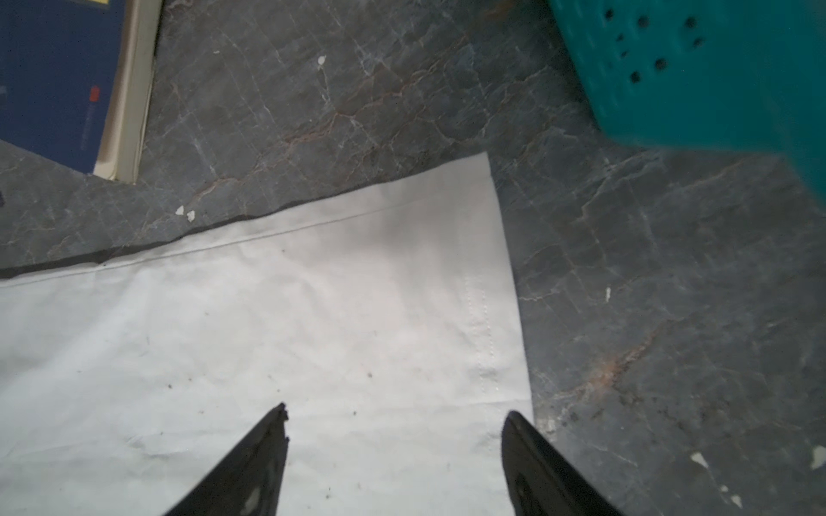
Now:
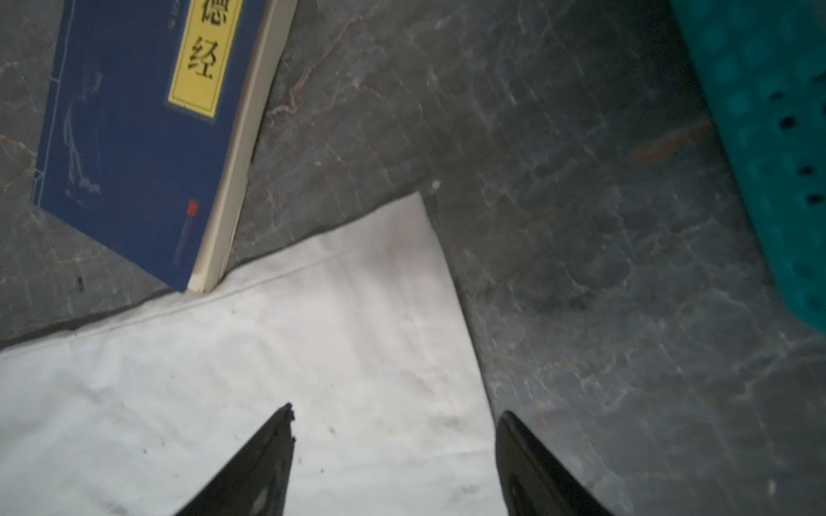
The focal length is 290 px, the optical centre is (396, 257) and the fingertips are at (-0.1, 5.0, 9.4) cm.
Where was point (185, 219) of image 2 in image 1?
[88, 105]
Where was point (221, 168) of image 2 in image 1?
[118, 52]
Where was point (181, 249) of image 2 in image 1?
[87, 134]
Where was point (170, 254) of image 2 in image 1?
[76, 140]
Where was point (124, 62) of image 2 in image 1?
out of view
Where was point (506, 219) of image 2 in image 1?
[383, 85]
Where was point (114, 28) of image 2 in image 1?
out of view
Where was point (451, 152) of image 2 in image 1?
[332, 28]
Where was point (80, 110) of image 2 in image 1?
out of view
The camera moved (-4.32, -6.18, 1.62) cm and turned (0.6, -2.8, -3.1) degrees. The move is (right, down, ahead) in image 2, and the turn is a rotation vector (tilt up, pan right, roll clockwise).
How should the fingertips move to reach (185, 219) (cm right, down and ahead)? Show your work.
Match in image 1: (88, 105)
Lens distortion: small
Corrected for the turn = (88, 105) rotated by (-0.6, 2.8, 3.1) degrees = (126, 101)
Shift in y = 101 - 219 = -118 px
Pixels from centre = 101 - 257 = -156 px
Depth = (focal length · move down - pixels from centre · move ahead) / shift = (290 · (-6.18) - (-156) · 1.62) / (-118) = (-1792.2 - (-252.72)) / (-118) = -1539.48 / (-118) = 13.0 cm
Right of the camera = (x - centre x) · depth / focal length = (185 - 396) · 13.0 / 290 = -9.5 cm
Down from the camera = (y - centre y) · depth / focal length = (219 - 257) · 13.0 / 290 = -1.7 cm
Offset = (right, down, depth) - fingertips = (-9.5, -1.7, 13.0) - (-0.1, 5.0, 9.4) = (-9.4, -6.7, 3.6) cm
Is that point where the fingertips would close? no
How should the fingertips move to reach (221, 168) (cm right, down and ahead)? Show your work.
Match in image 1: (118, 52)
Lens distortion: small
Corrected for the turn = (118, 52) rotated by (-0.6, 2.8, 3.1) degrees = (156, 52)
Shift in y = 52 - 168 = -116 px
Pixels from centre = 52 - 257 = -205 px
Depth = (focal length · move down - pixels from centre · move ahead) / shift = (290 · (-6.18) - (-205) · 1.62) / (-116) = (-1792.2 - (-332.1)) / (-116) = -1460.1 / (-116) = 12.6 cm
Right of the camera ≈ -7.6 cm
Down from the camera ≈ -3.6 cm
Offset = (right, down, depth) - fingertips = (-7.6, -3.6, 12.6) - (-0.1, 5.0, 9.4) = (-7.5, -8.6, 3.2) cm
Is that point where the fingertips would close? no
